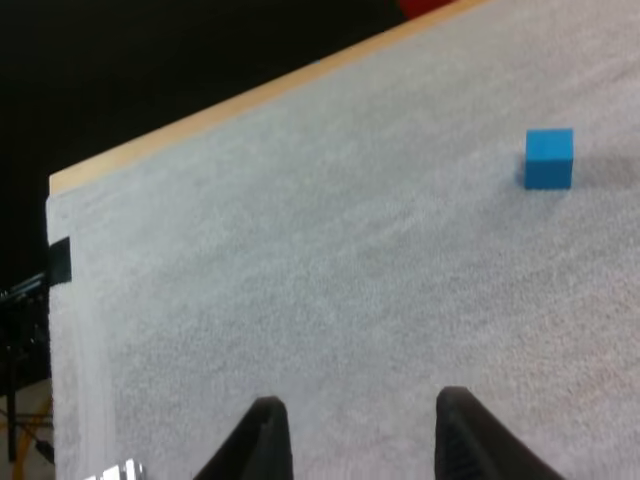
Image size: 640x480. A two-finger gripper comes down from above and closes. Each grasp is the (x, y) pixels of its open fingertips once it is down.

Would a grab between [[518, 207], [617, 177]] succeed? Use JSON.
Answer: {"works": false, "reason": "slips"}

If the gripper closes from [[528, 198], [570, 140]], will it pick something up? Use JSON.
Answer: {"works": true}

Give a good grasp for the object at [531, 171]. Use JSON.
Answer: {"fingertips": [[515, 169], [584, 167]]}

